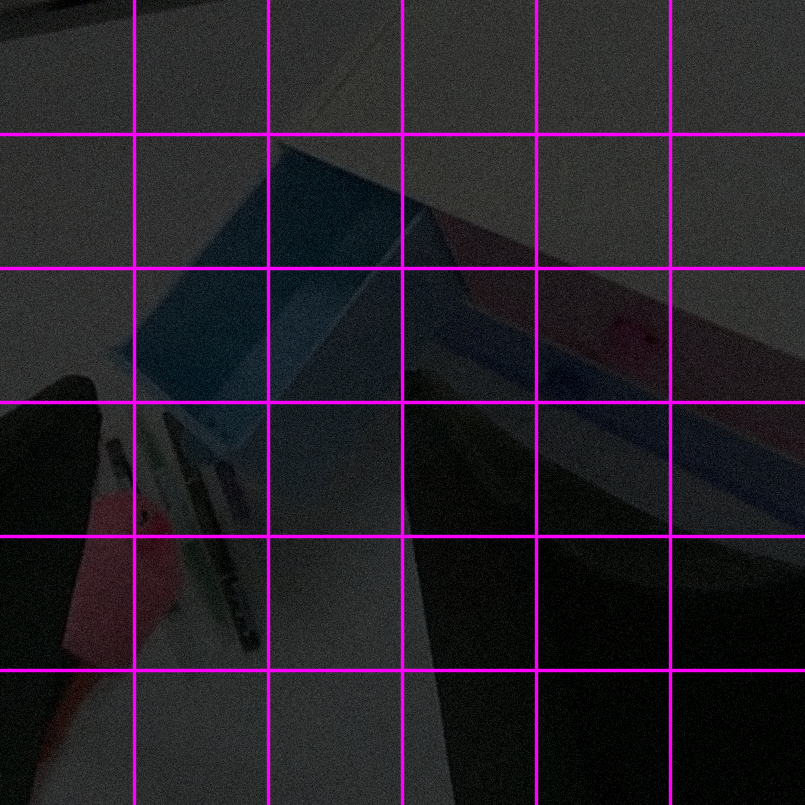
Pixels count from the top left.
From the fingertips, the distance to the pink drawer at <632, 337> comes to 189 mm.
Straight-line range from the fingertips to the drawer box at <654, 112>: 213 mm.
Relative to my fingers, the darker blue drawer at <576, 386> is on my right.
